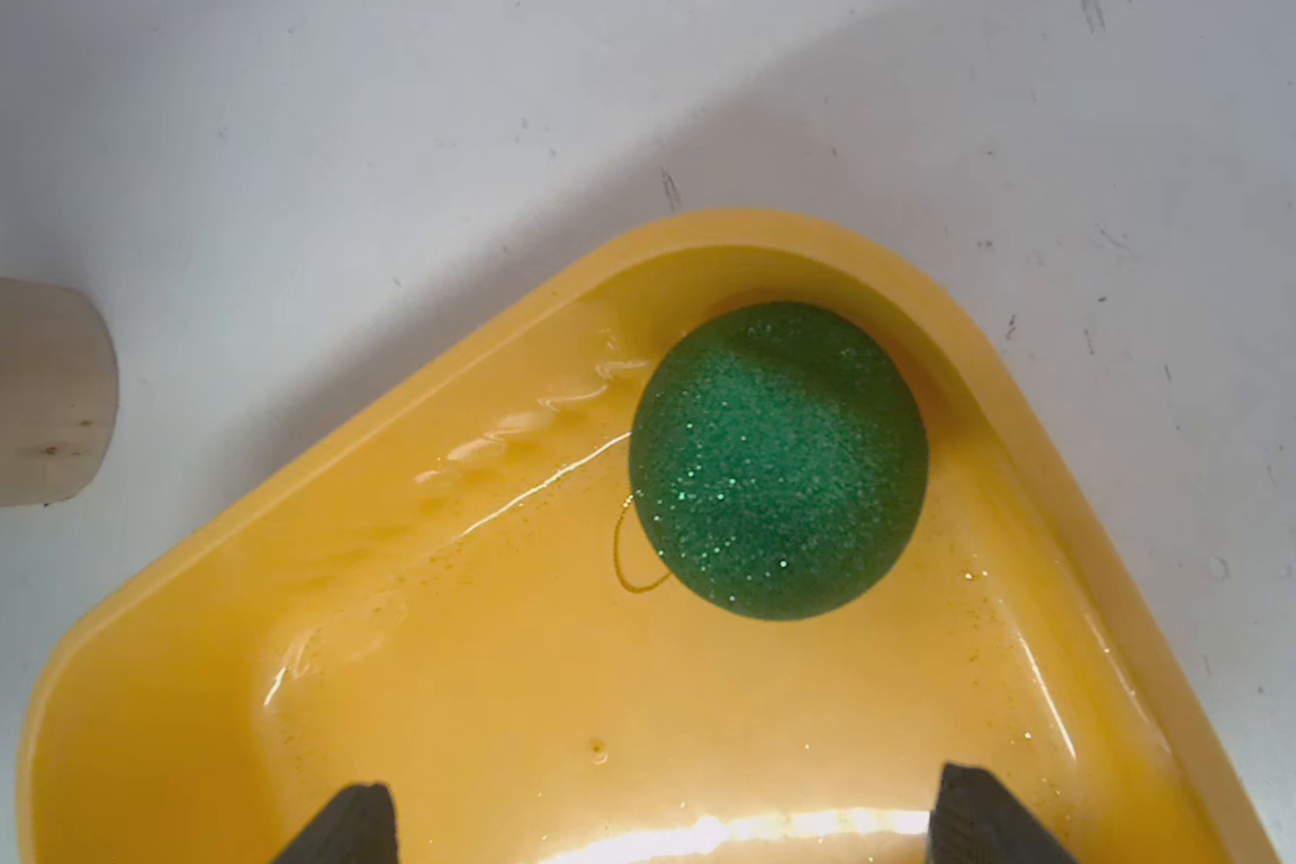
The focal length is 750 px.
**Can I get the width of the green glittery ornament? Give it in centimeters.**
5.4 centimetres

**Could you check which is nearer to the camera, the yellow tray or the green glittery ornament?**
the green glittery ornament

